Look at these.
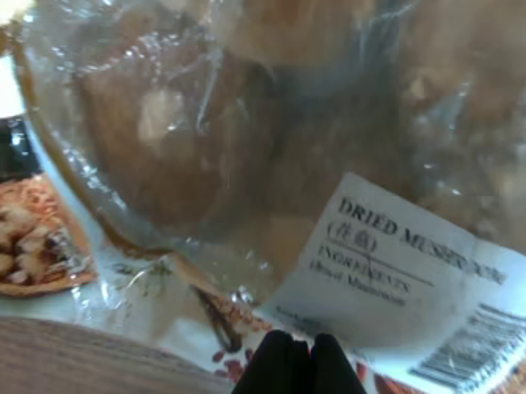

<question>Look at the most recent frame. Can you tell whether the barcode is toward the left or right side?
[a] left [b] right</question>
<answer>[b] right</answer>
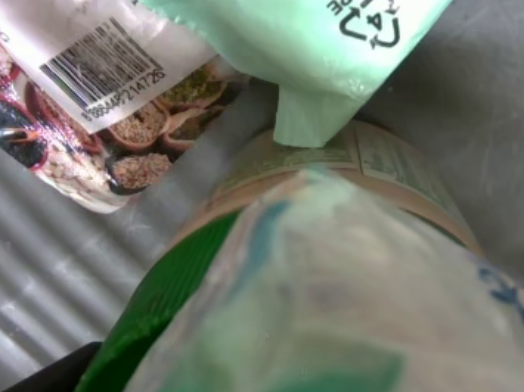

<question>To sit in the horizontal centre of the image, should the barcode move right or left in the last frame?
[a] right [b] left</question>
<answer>[a] right</answer>
